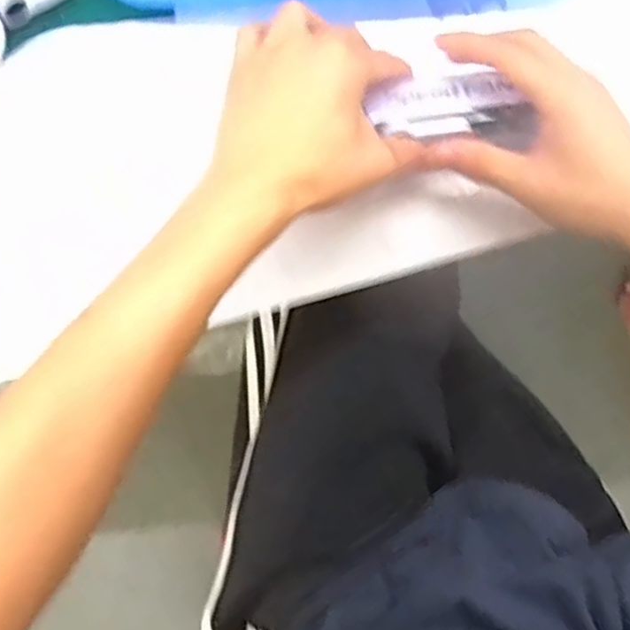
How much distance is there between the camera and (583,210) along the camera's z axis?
0.345 metres

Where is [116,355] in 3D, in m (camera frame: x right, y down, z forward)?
(-0.075, 0.014, 0.272)

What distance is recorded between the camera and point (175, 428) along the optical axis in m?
1.036

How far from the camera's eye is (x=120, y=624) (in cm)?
102.8

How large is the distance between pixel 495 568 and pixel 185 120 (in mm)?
332

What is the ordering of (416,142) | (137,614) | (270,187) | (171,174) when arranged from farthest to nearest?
1. (137,614)
2. (171,174)
3. (416,142)
4. (270,187)

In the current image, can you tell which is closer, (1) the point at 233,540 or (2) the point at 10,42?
(2) the point at 10,42

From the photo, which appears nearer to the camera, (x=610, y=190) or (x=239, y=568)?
(x=610, y=190)

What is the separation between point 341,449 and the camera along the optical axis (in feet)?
1.494

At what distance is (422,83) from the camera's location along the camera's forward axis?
0.383 m

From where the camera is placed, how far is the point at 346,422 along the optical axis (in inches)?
18.15

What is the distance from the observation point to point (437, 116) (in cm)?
37.2

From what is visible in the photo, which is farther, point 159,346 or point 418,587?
point 418,587

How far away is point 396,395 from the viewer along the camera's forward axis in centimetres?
47.8

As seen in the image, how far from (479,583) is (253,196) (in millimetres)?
266

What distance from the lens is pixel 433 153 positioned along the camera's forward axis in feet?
1.213

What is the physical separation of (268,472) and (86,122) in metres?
0.252

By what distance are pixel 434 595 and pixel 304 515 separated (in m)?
0.088

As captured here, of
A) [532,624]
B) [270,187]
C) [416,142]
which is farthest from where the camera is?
[532,624]

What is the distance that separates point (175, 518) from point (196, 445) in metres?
0.108

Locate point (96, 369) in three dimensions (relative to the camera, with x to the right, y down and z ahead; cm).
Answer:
(-8.1, 1.9, 26.8)

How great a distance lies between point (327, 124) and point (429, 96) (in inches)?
3.46

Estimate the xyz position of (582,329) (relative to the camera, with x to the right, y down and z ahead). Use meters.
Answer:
(0.420, 0.020, 1.107)
